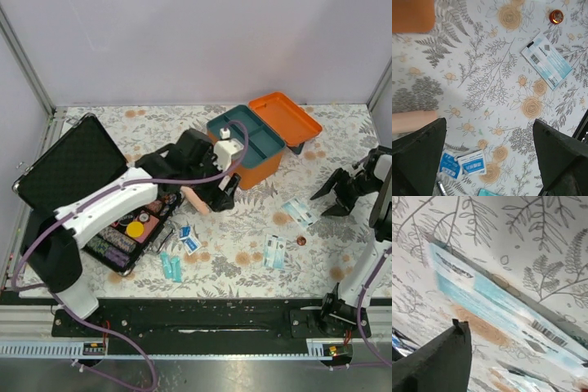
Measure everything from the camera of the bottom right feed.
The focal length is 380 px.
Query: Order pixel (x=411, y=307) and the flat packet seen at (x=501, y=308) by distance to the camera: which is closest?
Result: the flat packet seen at (x=501, y=308)
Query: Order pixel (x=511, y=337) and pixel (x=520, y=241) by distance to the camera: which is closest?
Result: pixel (x=520, y=241)
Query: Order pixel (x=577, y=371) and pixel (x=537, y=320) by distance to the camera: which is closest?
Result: pixel (x=537, y=320)
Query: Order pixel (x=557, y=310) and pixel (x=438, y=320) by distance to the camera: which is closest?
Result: pixel (x=557, y=310)
